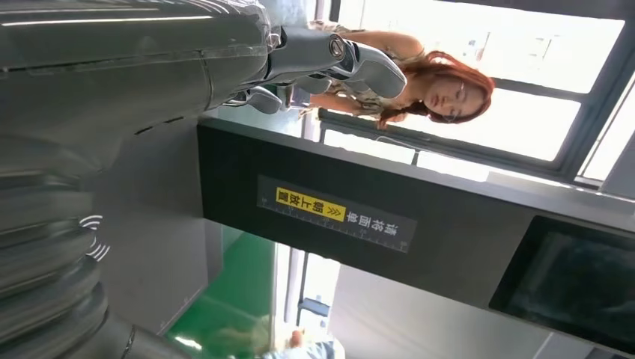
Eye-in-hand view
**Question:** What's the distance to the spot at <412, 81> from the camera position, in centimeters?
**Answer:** About 99.5 centimeters.

